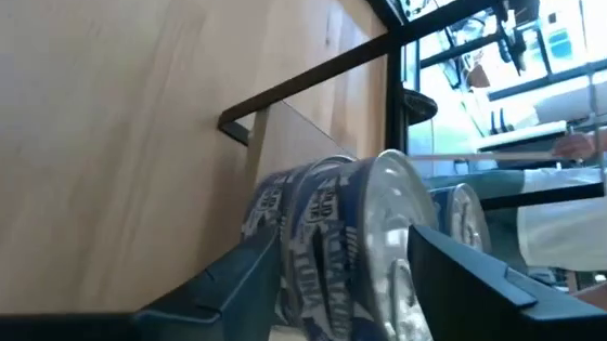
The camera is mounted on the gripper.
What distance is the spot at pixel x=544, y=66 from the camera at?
316.5 cm

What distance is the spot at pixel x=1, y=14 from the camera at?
14.4 cm

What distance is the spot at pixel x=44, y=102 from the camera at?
14.9 cm

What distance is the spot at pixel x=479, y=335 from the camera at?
6.7 cm

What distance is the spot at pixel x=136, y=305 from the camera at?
16.1 cm

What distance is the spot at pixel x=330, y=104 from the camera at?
31.7 cm

